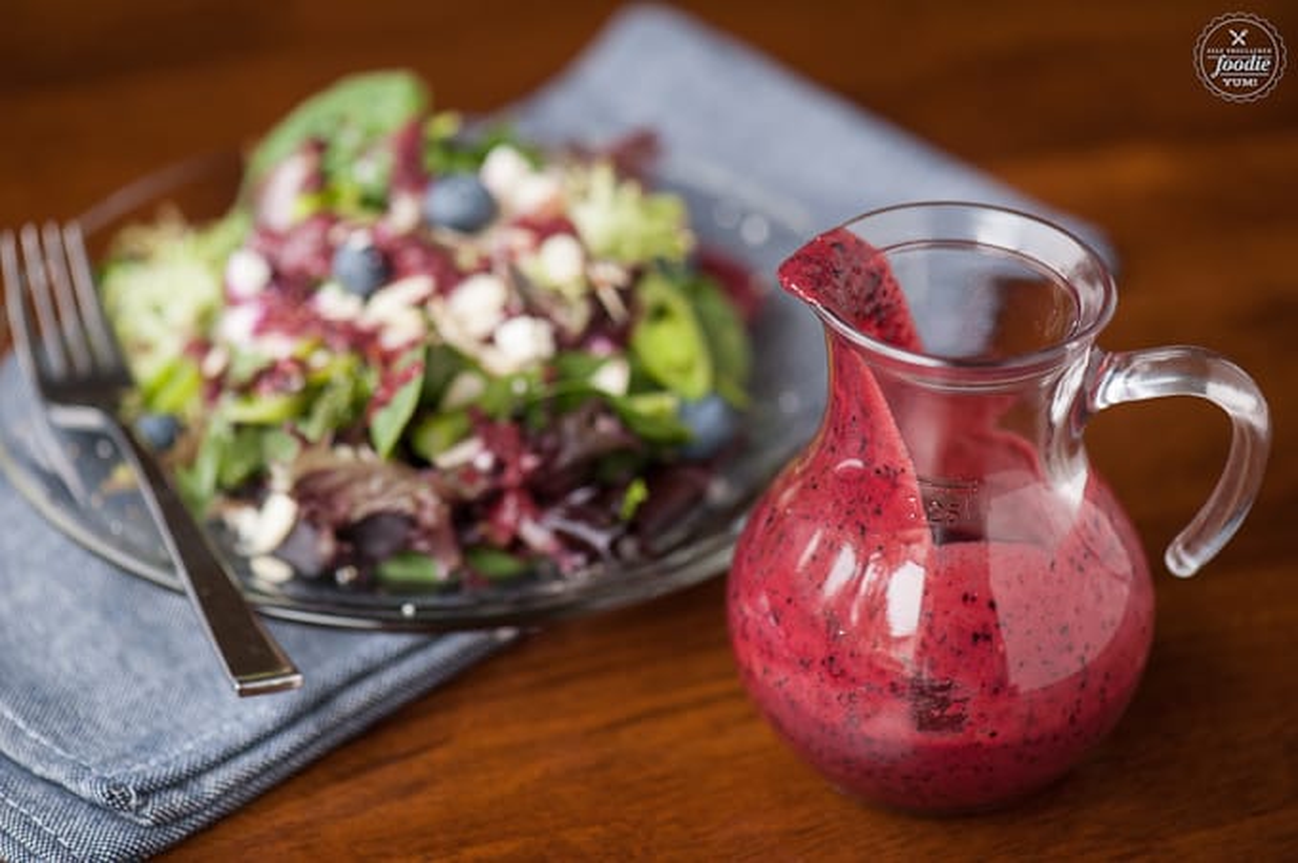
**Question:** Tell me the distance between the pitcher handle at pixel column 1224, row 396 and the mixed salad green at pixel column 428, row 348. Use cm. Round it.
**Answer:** 20 cm

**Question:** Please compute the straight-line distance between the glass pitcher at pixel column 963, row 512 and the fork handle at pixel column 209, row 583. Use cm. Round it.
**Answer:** 17 cm

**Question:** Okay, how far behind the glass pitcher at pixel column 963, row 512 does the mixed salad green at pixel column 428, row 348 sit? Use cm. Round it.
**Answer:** 10 cm

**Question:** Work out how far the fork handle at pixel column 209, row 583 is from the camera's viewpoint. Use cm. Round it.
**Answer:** 53 cm

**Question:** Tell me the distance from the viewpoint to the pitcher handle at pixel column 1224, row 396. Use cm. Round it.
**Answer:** 46 cm

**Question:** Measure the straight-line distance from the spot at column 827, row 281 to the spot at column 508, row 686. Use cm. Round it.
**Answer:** 13 cm

